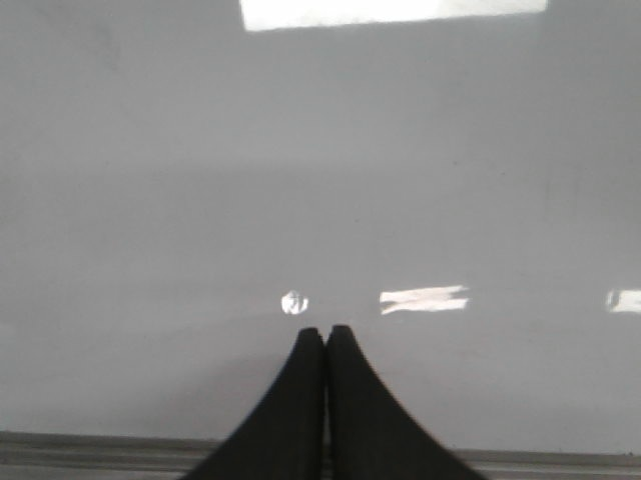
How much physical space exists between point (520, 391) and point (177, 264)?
107mm

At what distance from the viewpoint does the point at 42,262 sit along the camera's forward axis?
148mm

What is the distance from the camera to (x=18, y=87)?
0.15 m

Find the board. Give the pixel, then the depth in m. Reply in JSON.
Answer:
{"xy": [301, 180], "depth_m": 0.147}

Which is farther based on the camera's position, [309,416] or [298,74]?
[298,74]

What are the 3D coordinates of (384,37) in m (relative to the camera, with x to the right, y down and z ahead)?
(0.018, -0.058, 0.147)

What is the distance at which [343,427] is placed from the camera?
2.91 inches

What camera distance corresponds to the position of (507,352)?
0.14m

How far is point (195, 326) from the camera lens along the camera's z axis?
5.75 inches

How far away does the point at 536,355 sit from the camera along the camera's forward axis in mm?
142

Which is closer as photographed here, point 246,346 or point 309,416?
point 309,416

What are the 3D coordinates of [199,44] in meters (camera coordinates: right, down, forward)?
(-0.038, -0.056, 0.149)

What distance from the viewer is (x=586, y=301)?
5.61 inches

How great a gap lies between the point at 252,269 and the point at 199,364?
0.03 metres

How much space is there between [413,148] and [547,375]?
0.250 feet

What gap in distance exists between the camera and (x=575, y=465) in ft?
0.45

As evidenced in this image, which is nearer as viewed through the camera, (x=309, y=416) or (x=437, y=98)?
(x=309, y=416)
